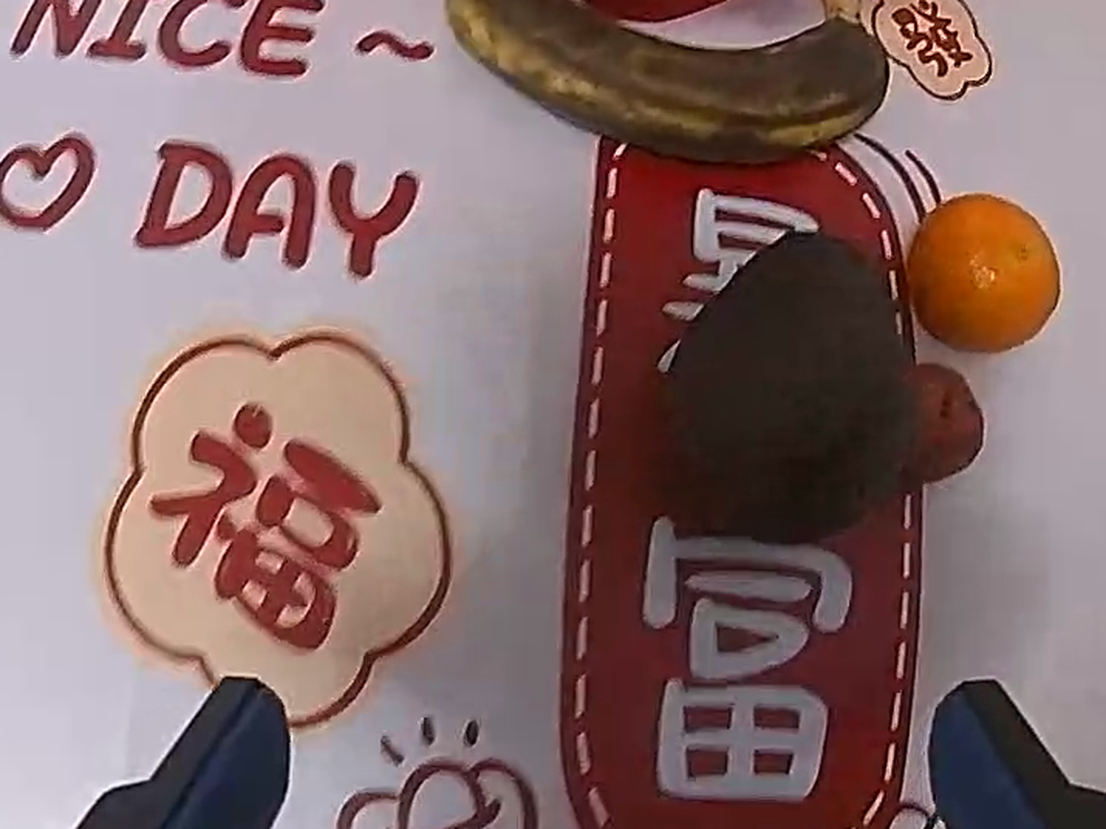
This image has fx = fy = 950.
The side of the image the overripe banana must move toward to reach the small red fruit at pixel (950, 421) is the right.
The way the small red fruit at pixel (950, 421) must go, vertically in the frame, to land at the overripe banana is up.
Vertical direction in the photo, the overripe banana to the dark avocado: down.
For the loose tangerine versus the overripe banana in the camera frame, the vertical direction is down.
